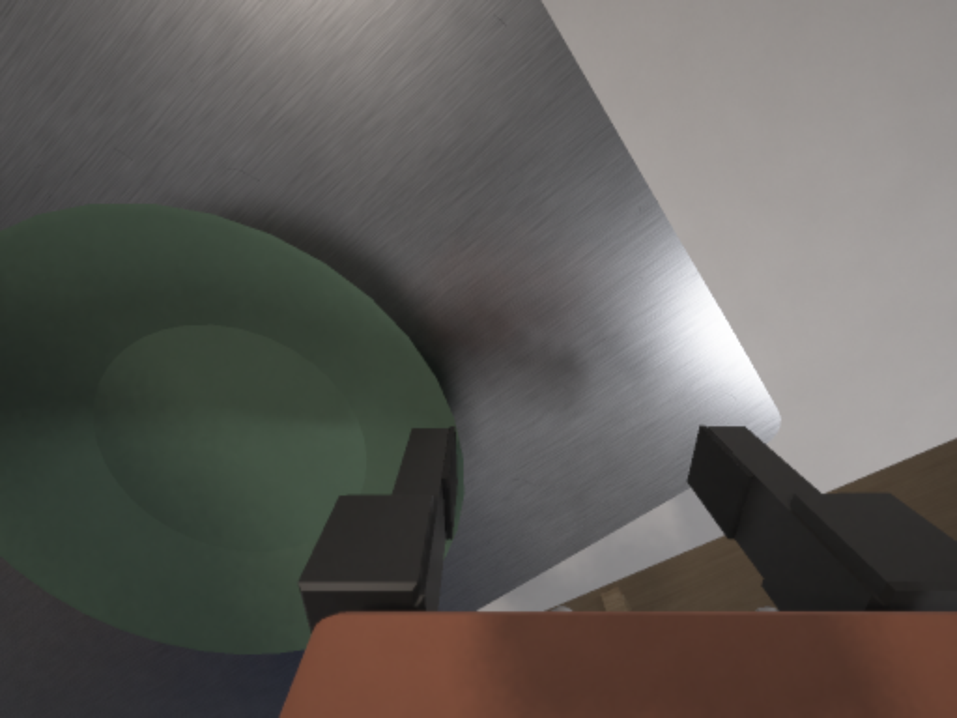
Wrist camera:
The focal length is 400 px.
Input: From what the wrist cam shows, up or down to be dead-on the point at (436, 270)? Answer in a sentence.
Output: Seen from the hand camera, aiming at the point at (436, 270) calls for a shift up.
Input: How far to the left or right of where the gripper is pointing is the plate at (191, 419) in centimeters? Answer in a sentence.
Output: The left/right displacement of the plate relative to the tool tip is 14.7 cm to the left.
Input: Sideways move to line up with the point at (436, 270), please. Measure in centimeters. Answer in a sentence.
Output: The side offset from the fingertips to the point at (436, 270) works out to 4.7 cm to the left.
